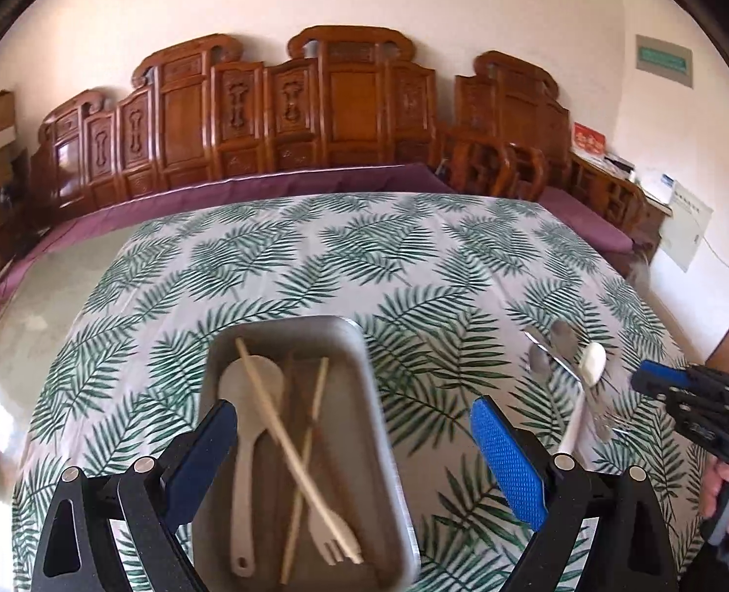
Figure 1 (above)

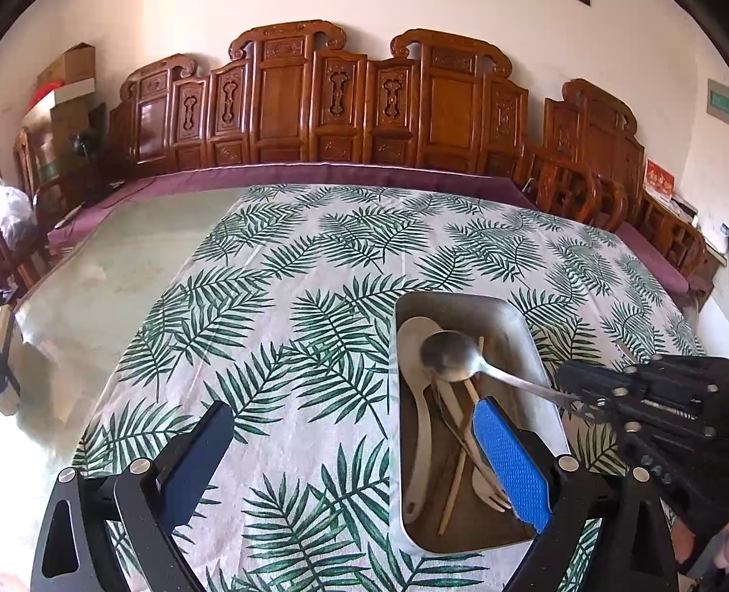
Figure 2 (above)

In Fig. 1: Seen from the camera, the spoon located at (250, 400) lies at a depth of 20.9 centimetres.
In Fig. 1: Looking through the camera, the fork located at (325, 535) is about 14.9 centimetres away.
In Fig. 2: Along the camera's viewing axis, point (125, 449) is 16.8 centimetres out.
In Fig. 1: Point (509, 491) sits 7.1 centimetres from the camera.
